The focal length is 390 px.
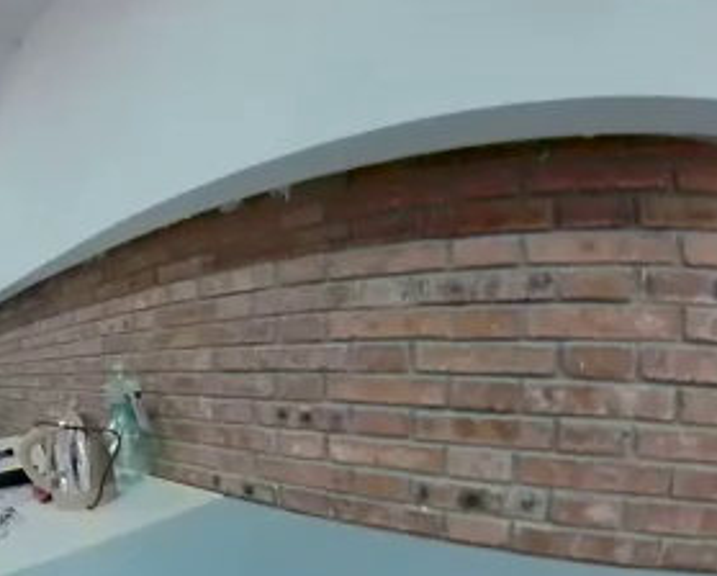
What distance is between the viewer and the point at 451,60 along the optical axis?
55.5 centimetres

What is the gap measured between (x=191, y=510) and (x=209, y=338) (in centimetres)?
38.4

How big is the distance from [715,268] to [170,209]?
1.00 metres

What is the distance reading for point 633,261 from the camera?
51.5cm

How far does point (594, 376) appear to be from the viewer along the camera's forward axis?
0.50m

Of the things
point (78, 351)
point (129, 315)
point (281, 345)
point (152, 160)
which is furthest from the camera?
point (78, 351)

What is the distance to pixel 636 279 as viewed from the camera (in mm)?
508

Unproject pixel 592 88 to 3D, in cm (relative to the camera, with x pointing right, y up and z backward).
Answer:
(28.3, 26.9, -45.8)

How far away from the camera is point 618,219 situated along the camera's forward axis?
536 millimetres

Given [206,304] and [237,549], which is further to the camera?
[206,304]

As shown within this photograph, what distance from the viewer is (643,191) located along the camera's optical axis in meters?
0.53

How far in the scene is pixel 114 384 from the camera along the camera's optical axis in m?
0.89

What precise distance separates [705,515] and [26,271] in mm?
1910

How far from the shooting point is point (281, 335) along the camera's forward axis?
772 millimetres

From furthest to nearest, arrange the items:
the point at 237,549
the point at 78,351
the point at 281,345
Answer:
the point at 78,351
the point at 281,345
the point at 237,549

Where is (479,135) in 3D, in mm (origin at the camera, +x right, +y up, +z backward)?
(173, 232, -584)

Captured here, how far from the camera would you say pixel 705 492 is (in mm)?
389

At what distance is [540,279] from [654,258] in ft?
0.56

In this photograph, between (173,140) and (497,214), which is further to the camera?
(173,140)

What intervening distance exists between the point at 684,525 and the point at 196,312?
103.8 cm

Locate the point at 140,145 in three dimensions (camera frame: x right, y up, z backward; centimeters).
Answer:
(-50.3, 35.8, -89.4)

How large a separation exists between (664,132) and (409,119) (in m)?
0.36

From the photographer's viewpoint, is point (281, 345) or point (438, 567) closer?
point (438, 567)
